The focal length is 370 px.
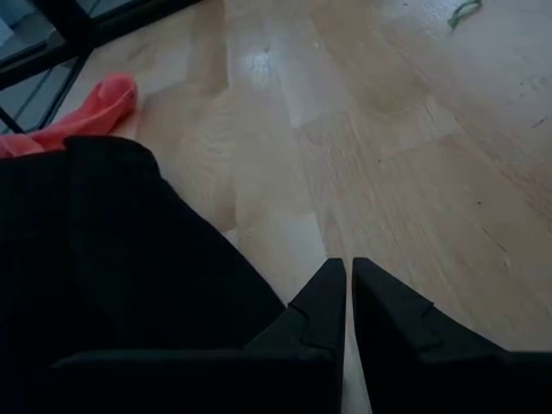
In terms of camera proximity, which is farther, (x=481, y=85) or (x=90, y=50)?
(x=90, y=50)

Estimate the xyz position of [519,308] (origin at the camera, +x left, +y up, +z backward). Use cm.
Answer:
(-8.4, -3.5, -12.2)

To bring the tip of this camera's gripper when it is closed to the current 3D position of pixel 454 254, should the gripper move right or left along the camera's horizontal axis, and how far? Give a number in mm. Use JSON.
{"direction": "right", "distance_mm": 52}

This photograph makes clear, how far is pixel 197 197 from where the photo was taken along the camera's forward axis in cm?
23.2

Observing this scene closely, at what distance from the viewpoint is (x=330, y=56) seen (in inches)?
11.33

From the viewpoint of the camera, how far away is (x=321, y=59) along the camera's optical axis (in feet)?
0.952

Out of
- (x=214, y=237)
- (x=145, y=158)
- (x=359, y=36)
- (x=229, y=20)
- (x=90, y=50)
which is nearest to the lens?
(x=214, y=237)

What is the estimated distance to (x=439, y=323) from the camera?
64 mm

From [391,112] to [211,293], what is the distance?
14.5 cm

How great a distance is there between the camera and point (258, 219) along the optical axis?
0.655 ft

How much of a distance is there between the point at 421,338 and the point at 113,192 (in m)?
0.170

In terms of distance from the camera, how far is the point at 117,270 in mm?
150

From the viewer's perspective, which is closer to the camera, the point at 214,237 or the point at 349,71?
the point at 214,237

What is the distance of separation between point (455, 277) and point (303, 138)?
128 mm

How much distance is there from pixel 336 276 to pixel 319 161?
0.427ft

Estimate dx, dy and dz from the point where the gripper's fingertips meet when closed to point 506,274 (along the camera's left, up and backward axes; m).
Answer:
(-0.065, -0.006, -0.023)

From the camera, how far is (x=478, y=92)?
20.0 centimetres

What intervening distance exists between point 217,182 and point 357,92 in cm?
10.8

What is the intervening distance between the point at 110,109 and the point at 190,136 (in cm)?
10.0

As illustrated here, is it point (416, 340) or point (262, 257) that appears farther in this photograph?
point (262, 257)

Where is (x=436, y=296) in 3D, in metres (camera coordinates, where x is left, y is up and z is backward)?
(-0.061, -0.034, -0.136)

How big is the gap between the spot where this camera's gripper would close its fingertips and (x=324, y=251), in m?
0.062

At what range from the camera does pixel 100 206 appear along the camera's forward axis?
17.8cm

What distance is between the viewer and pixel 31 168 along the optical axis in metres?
0.223

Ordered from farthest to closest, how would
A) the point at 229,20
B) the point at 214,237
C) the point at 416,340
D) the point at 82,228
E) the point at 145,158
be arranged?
1. the point at 229,20
2. the point at 145,158
3. the point at 214,237
4. the point at 82,228
5. the point at 416,340

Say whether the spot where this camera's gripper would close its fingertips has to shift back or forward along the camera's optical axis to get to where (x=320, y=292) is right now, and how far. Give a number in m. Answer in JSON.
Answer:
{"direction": "back", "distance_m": 0.028}

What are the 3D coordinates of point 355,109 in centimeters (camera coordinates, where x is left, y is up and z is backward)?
(-5.0, 6.1, -23.1)
